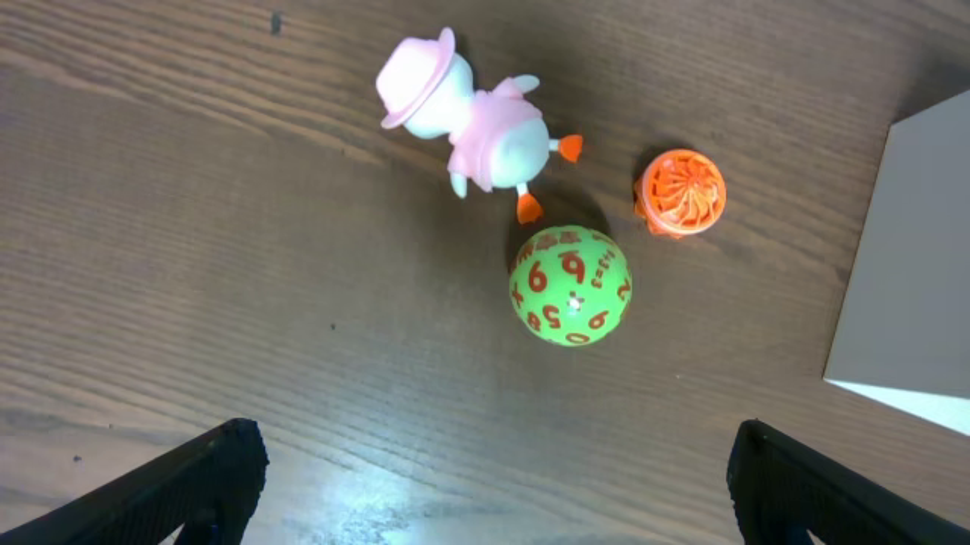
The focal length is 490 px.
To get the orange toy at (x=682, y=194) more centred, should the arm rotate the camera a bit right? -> yes
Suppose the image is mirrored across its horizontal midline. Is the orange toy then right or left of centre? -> right
